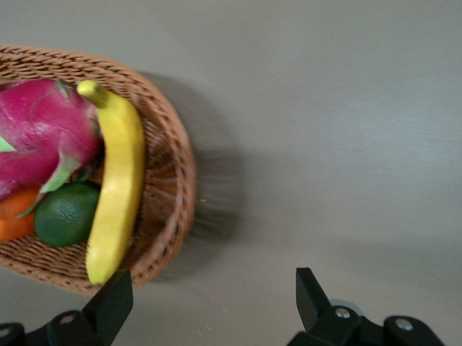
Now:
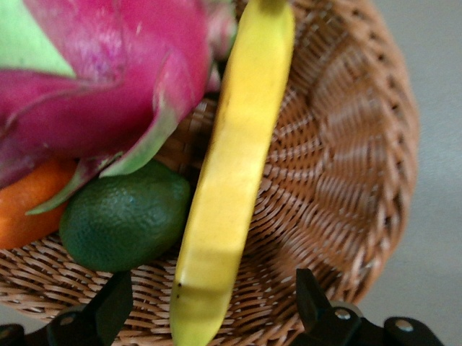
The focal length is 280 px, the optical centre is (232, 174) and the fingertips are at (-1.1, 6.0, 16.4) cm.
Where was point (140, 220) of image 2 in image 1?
[67, 214]
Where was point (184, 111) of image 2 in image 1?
[80, 156]
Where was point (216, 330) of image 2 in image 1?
[109, 268]
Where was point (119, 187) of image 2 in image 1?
[56, 198]
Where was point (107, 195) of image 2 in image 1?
[50, 203]
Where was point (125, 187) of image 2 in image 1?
[59, 198]
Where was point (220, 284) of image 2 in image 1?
[110, 243]
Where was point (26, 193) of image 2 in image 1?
[12, 207]
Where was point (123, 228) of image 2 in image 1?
[60, 220]
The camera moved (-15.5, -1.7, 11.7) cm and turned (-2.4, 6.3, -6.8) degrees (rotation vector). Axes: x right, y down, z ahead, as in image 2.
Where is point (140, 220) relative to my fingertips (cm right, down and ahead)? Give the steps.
Match in image 1: (67, 214)
Lens distortion: small
Without the rotation = (67, 214) rotated by (2.4, -6.3, 6.8) degrees = (20, 182)
Disparity in x = 20 − 140 = -120 px
Pixels from centre = 20 − 232 = -212 px
Depth = (focal length × move right − pixels from centre × move ahead) ÷ disparity = (280 × (-15.5) − (-212) × 11.7) ÷ (-120) = (-4340 − (-2480.4)) ÷ (-120) = -1859.6 ÷ (-120) = 15.5 cm
Right of the camera = (x − centre x) × depth ÷ focal length = (140 − 232) × 15.5 ÷ 280 = -5.1 cm
Down from the camera = (y − centre y) × depth ÷ focal length = (220 − 174) × 15.5 ÷ 280 = 2.5 cm
From the fingertips = (right, down, depth) − fingertips = (-5.1, 2.5, 15.5) − (-1.1, 6.0, 16.4) = (-4.0, -3.5, -0.9) cm
Between the fingers? no
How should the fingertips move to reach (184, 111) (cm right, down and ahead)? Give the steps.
Match in image 1: (80, 156)
Lens distortion: small
Without the rotation = (80, 156) rotated by (2.4, -6.3, 6.8) degrees = (41, 121)
Disparity in x = 41 − 184 = -143 px
Pixels from centre = 41 − 232 = -191 px
Depth = (focal length × move right − pixels from centre × move ahead) ÷ disparity = (280 × (-15.5) − (-191) × 11.7) ÷ (-143) = (-4340 − (-2234.7)) ÷ (-143) = -2105.3 ÷ (-143) = 14.7 cm
Right of the camera = (x − centre x) × depth ÷ focal length = (184 − 232) × 14.7 ÷ 280 = -2.5 cm
Down from the camera = (y − centre y) × depth ÷ focal length = (111 − 174) × 14.7 ÷ 280 = -3.3 cm
From the fingertips = (right, down, depth) − fingertips = (-2.5, -3.3, 14.7) − (-1.1, 6.0, 16.4) = (-1.4, -9.3, -1.7) cm
Between the fingers? no
